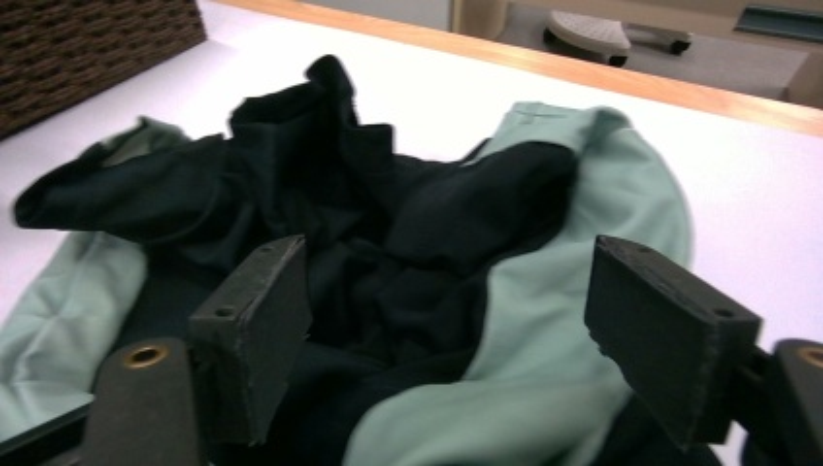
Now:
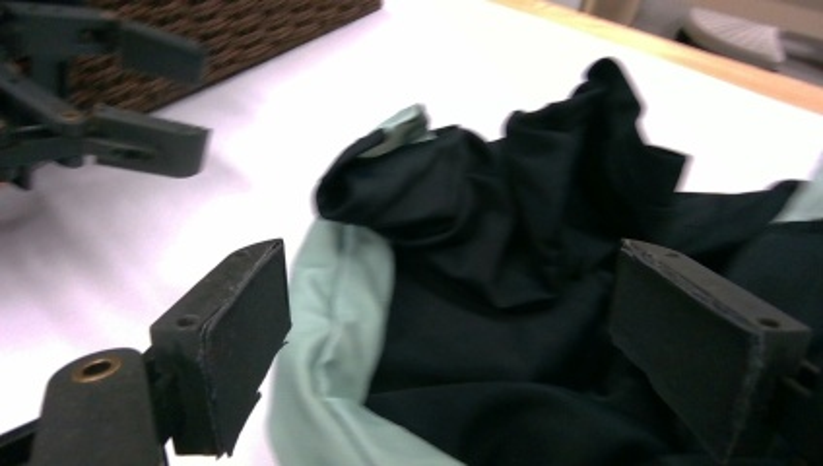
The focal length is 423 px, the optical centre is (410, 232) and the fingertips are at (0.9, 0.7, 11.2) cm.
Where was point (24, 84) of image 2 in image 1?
out of view
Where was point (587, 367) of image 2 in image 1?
[339, 323]
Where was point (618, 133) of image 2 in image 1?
[343, 118]
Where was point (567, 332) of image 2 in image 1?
[313, 294]
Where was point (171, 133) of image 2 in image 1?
out of view
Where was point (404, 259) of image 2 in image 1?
[165, 257]
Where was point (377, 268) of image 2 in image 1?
[121, 268]
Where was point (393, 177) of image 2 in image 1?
[109, 183]
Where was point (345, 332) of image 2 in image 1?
[60, 327]
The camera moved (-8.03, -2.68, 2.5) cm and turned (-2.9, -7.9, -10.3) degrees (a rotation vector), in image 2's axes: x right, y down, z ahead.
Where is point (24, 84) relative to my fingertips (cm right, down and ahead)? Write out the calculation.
Same point in image 1: out of view, so can't triangulate
Depth ≈ 15.4 cm
Right of the camera = (x - centre x) * depth / focal length = (24 - 410) * 15.4 / 423 = -14.1 cm
Down from the camera = (y - centre y) * depth / focal length = (84 - 232) * 15.4 / 423 = -5.4 cm
Offset = (right, down, depth) - fingertips = (-14.1, -5.4, 15.4) - (0.9, 0.7, 11.2) = (-15.0, -6.1, 4.2) cm
Between the fingers? no
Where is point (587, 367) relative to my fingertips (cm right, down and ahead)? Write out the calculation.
Same point in image 1: (339, 323)
Lens distortion: small
Without the rotation = (339, 323) rotated by (2.9, 7.9, 10.3) degrees = (385, 291)
Disparity in x = 385 - 587 = -202 px
Pixels from centre = 385 - 410 = -25 px
Depth = (focal length * move right - pixels from centre * move ahead) / disparity = (423 * (-8.03) - (-25) * 2.5) / (-202) = (-3396.69 - (-62.5)) / (-202) = -3334.19 / (-202) = 16.5 cm
Right of the camera = (x - centre x) * depth / focal length = (587 - 410) * 16.5 / 423 = 6.9 cm
Down from the camera = (y - centre y) * depth / focal length = (367 - 232) * 16.5 / 423 = 5.3 cm
Offset = (right, down, depth) - fingertips = (6.9, 5.3, 16.5) - (0.9, 0.7, 11.2) = (6.0, 4.6, 5.3) cm
Between the fingers? no
